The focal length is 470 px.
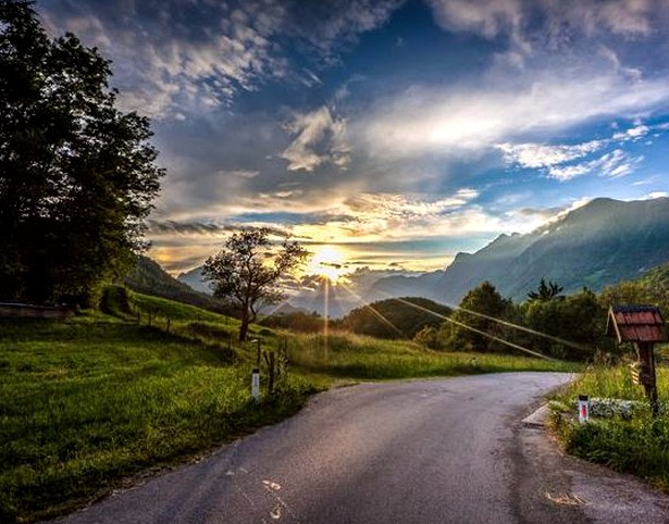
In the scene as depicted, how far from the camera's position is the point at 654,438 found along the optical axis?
31.7ft

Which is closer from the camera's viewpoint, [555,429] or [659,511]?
[659,511]

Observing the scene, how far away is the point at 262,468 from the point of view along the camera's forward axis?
871 cm

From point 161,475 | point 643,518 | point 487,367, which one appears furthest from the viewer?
point 487,367

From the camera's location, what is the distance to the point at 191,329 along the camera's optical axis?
40.8 m

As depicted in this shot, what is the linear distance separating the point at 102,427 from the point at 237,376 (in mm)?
8802

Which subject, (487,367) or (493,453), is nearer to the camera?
(493,453)

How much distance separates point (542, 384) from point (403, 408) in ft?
44.2

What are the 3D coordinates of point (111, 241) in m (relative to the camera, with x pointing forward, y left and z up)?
(30.53, 14.54, 1.32)

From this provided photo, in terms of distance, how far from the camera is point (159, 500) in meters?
7.01

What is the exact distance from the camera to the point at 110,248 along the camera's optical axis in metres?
30.5

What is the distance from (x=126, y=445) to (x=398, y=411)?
326 inches

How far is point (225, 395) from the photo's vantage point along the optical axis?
14.8 m

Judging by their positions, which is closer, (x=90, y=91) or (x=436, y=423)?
(x=436, y=423)

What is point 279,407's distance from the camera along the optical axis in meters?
14.3

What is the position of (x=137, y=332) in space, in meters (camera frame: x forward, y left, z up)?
(33.72, 14.14, -5.03)

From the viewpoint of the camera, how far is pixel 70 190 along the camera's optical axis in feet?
92.8

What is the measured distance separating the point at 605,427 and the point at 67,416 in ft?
41.2

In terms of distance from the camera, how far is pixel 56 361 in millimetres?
20713

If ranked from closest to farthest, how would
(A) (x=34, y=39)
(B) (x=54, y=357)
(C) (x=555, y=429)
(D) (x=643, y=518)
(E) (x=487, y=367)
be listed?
(D) (x=643, y=518)
(C) (x=555, y=429)
(B) (x=54, y=357)
(A) (x=34, y=39)
(E) (x=487, y=367)

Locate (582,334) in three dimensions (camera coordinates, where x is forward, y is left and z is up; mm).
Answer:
(67238, -35139, -10241)

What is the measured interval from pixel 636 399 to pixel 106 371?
1868cm

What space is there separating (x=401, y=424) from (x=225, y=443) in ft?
16.3
